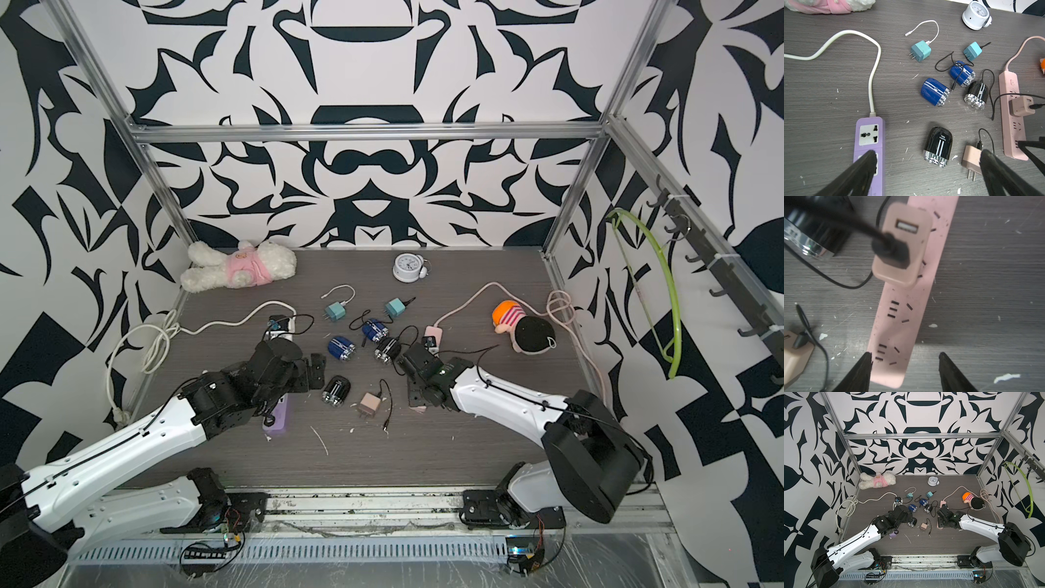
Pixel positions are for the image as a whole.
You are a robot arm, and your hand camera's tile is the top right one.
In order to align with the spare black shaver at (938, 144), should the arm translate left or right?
right

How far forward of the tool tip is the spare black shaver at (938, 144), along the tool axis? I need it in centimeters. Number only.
9.6

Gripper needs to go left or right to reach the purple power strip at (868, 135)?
left

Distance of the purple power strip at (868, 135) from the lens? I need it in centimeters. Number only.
20.9

